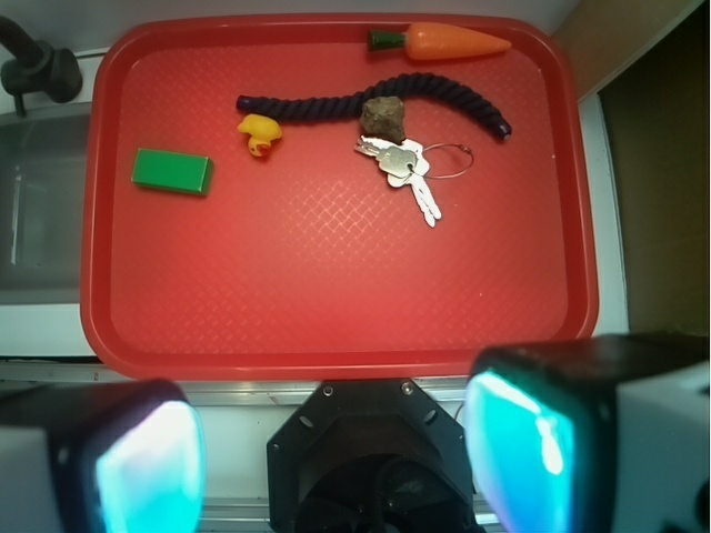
Less than 420 mm between the lens and the surface at (47,150)? (Y/N)
Y
From where this photo was taken, how far away is the yellow duck at (259,133) in millimetres? Use a full sentence.
The z-distance from the camera to the yellow duck at (259,133) is 279 mm.
What depth would a depth sensor at the camera report for the surface at (212,46) in millimetres? Use a full sentence.
The estimated depth of the surface at (212,46) from the camera is 310 mm.
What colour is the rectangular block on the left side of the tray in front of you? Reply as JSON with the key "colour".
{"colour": "green"}
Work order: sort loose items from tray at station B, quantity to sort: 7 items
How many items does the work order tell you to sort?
The work order says to sort 7 items.
Estimate the real-world distance between the red tray at (333,321) and the surface at (560,261). Give it in millimetres. Use a full sentence.
The straight-line distance between the red tray at (333,321) and the surface at (560,261) is 194 mm.
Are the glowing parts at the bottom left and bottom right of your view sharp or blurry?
They are blurry.
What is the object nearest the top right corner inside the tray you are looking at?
It looks like a toy carrot.
